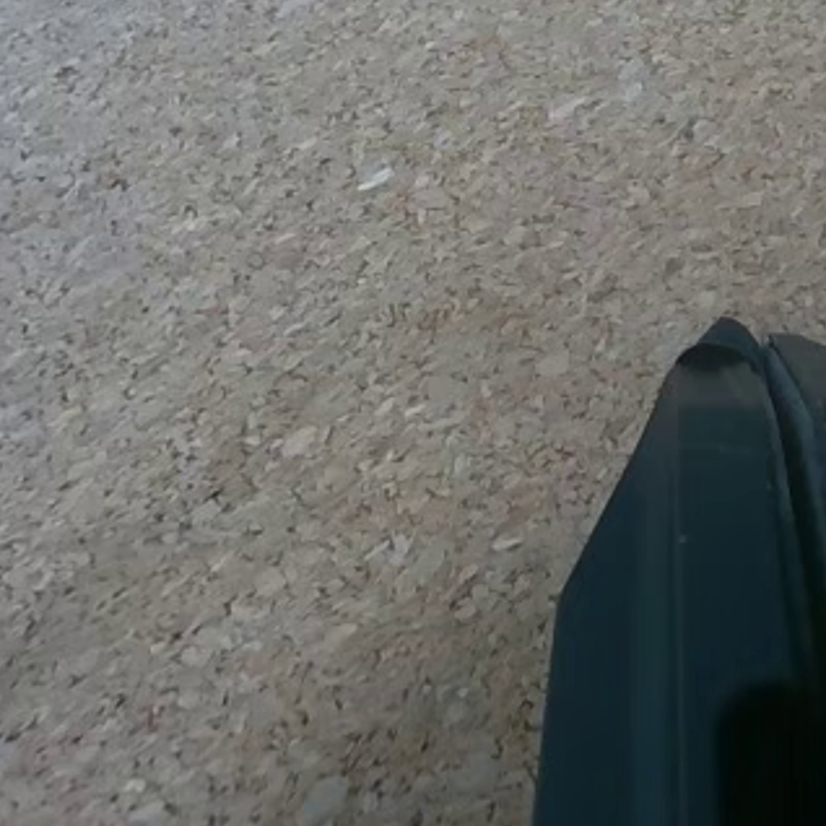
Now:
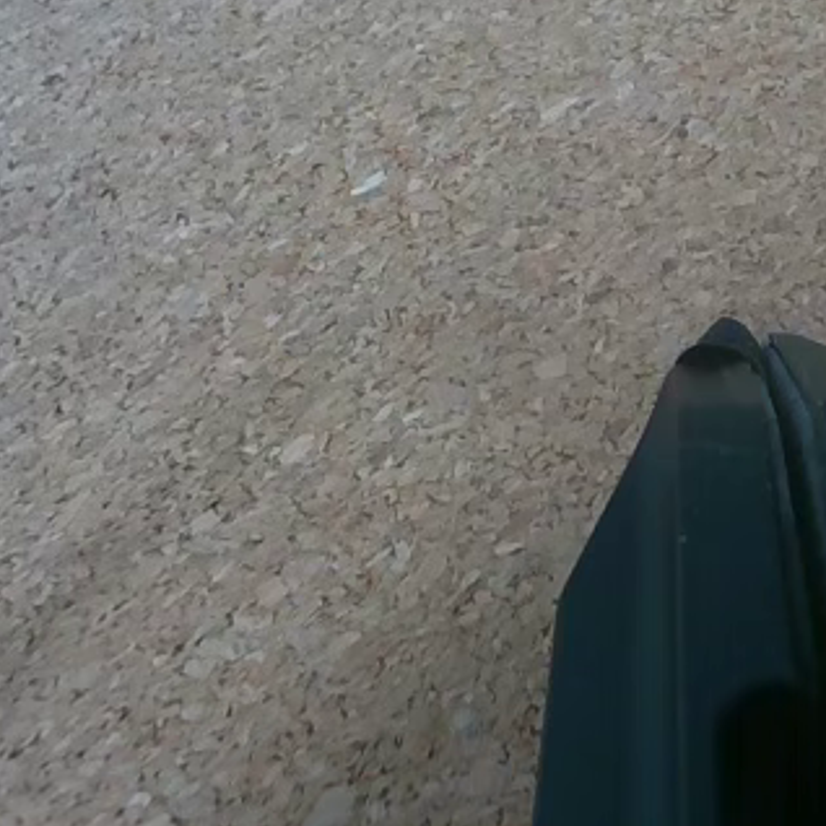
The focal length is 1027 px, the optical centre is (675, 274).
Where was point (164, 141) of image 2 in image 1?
[175, 134]
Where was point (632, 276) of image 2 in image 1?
[636, 275]
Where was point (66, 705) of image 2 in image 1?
[63, 690]
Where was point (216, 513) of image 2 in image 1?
[217, 503]
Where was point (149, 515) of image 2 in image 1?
[150, 504]
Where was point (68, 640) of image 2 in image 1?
[67, 626]
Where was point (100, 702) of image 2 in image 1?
[97, 688]
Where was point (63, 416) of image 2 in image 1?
[68, 404]
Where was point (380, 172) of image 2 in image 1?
[388, 168]
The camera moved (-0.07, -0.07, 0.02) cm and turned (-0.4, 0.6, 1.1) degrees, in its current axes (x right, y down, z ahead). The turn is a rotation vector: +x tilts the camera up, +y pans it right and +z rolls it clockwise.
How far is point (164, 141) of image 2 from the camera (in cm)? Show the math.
Same point in image 1: (175, 134)
Lens distortion: small
With the camera's turn undone = (175, 134) rotated by (0.4, -0.6, -1.1) degrees = (158, 136)
Parallax in x = 158 - 164 = -6 px, too small to triangulate
Depth by eye ≈ 13.8 cm
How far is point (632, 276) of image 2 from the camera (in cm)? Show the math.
Same point in image 1: (636, 275)
Lens distortion: small
With the camera's turn undone = (636, 275) rotated by (0.4, -0.6, -1.1) degrees = (625, 269)
Parallax in x = 625 - 632 = -7 px, too small to triangulate
Depth by eye ≈ 11.7 cm
